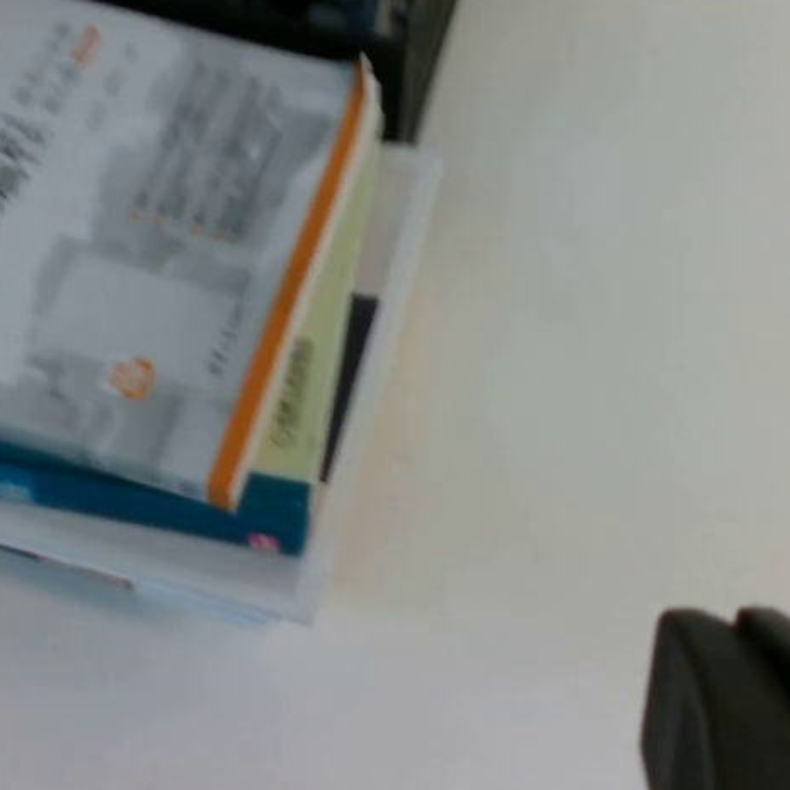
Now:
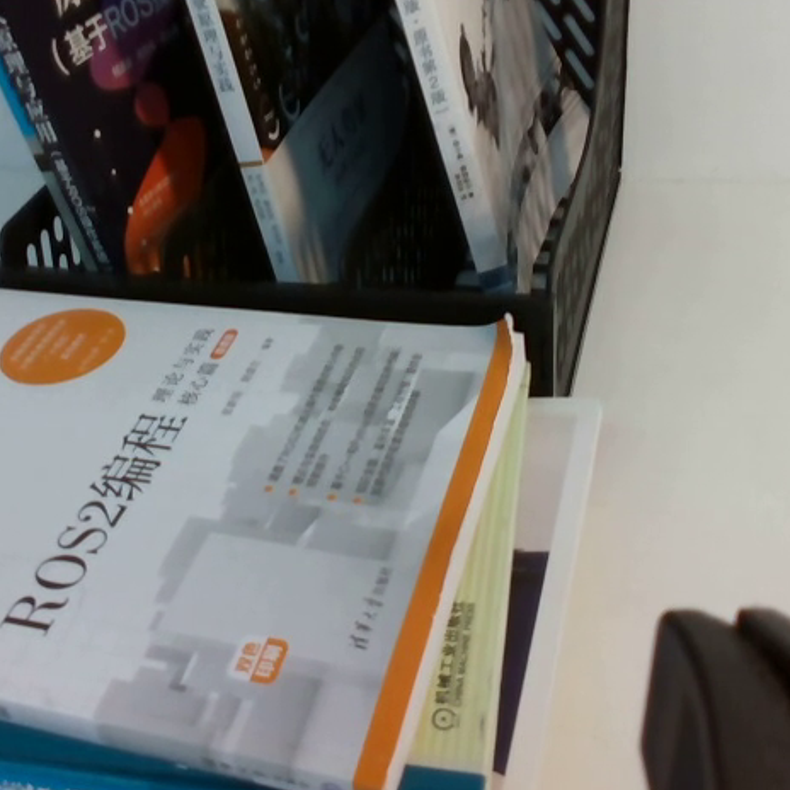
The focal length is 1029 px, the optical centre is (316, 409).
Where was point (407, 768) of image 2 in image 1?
[251, 475]
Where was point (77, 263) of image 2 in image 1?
out of view
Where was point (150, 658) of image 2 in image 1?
[28, 365]
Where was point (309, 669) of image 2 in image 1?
[171, 389]
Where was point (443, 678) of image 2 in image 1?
[284, 404]
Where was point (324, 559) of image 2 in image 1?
[186, 290]
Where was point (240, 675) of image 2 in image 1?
[111, 388]
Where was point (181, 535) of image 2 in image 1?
[52, 251]
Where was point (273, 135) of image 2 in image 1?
out of view
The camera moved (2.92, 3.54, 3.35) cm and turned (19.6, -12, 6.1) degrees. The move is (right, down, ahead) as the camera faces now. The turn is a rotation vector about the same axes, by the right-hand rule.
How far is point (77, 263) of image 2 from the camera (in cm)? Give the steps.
In image 1: out of view, so can't triangulate
Depth by eye ≈ 51.5 cm
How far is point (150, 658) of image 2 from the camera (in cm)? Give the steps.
In image 1: (28, 365)
Lens distortion: small
Corrected for the turn = (28, 365) rotated by (-19.6, 12, -6.1) degrees = (260, 743)
Shift in x = 260 - 150 = 110 px
Pixels from centre = 260 - 316 = -56 px
Depth = (focal length · move right - pixels from centre · move ahead) / shift = (1029 · 2.92 - (-56) · 3.35) / 110 = (3004.68 - (-187.6)) / 110 = 3192.28 / 110 = 29.0 cm
